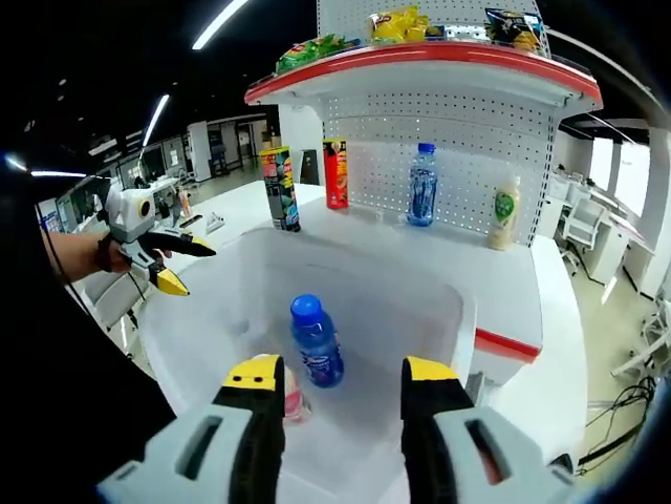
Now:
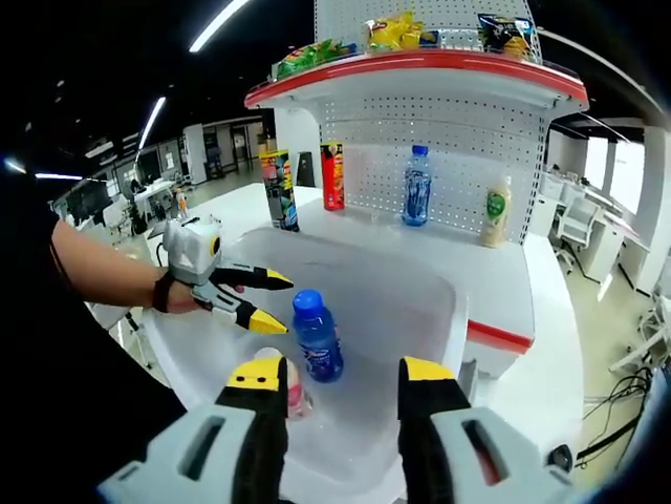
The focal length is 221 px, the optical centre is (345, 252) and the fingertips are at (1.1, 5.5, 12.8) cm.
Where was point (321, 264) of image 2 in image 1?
[322, 266]
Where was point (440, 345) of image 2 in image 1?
[447, 354]
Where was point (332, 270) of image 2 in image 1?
[334, 273]
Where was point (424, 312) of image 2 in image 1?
[429, 318]
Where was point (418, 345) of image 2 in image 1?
[423, 350]
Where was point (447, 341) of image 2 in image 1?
[454, 350]
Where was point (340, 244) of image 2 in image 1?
[342, 245]
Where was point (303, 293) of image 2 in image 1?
[301, 298]
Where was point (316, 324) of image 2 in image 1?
[315, 331]
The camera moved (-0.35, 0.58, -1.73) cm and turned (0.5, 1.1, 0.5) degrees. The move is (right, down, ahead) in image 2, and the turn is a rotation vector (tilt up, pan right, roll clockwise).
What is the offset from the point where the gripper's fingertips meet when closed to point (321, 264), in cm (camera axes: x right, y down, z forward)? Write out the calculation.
Match in image 1: (322, 266)
Lens distortion: small
Corrected for the turn = (322, 266) rotated by (-0.5, -1.1, -0.5) degrees = (318, 268)
Shift in y = 268 - 264 = 4 px, too small to triangulate
Depth ≈ 37.7 cm
Right of the camera = (x - centre x) · depth / focal length = (321 - 345) · 37.7 / 221 = -4.1 cm
Down from the camera = (y - centre y) · depth / focal length = (264 - 252) · 37.7 / 221 = 2.0 cm
Offset = (right, down, depth) - fingertips = (-4.1, 2.0, 37.7) - (1.1, 5.5, 12.8) = (-5.2, -3.5, 24.9) cm
Between the fingers? no
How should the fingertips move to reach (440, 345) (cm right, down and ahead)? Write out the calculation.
Match in image 1: (447, 354)
Lens distortion: too large to triangulate
Depth ≈ 20.0 cm
Right of the camera ≈ 9.9 cm
Down from the camera ≈ 9.7 cm
Offset = (right, down, depth) - fingertips = (9.9, 9.7, 20.0) - (1.1, 5.5, 12.8) = (8.8, 4.2, 7.2) cm
Between the fingers? no
